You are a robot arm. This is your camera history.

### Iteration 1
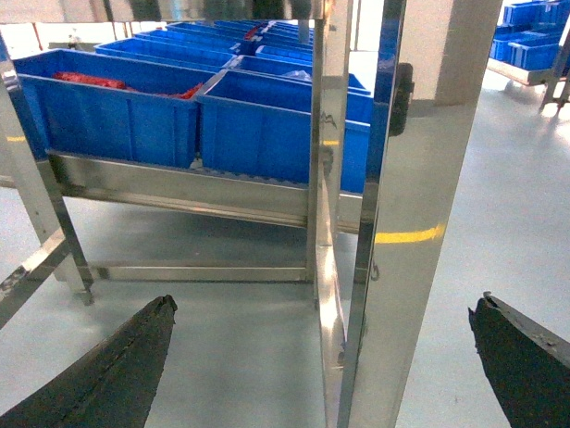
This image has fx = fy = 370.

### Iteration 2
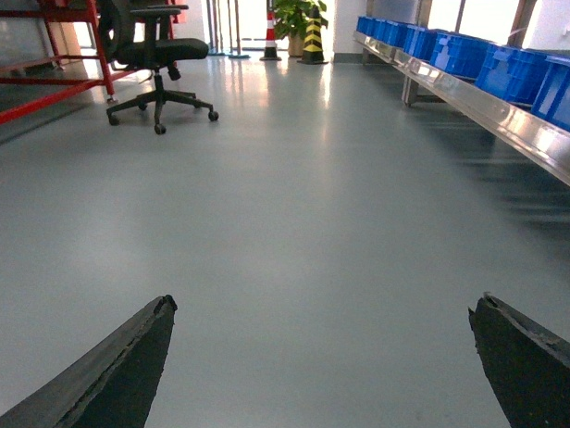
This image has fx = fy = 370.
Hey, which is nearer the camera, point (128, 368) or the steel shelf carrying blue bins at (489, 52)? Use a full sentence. Of point (128, 368) and the steel shelf carrying blue bins at (489, 52), the lower depth value goes to point (128, 368).
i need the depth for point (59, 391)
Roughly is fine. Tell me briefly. Point (59, 391) has a depth from the camera of 7 centimetres.
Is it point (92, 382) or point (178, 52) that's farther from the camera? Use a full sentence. Between point (92, 382) and point (178, 52), the object deeper in the scene is point (178, 52).
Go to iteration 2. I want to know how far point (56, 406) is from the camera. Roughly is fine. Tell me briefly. Along the camera's viewing axis, point (56, 406) is 6 centimetres out.
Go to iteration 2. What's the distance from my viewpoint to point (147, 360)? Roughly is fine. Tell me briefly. From the lens, point (147, 360) is about 9 centimetres away.
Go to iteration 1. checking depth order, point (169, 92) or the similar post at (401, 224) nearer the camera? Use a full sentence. The nearer to the camera, of point (169, 92) and the similar post at (401, 224), is the similar post at (401, 224).
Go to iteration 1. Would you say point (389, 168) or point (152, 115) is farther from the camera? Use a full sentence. Ranking point (389, 168) and point (152, 115) by depth, the farther comes out as point (152, 115).
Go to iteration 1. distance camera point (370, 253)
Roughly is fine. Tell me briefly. Measured from the camera, point (370, 253) is 21 centimetres away.
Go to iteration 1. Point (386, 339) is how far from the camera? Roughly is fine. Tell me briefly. In camera coordinates, point (386, 339) has a depth of 25 centimetres.
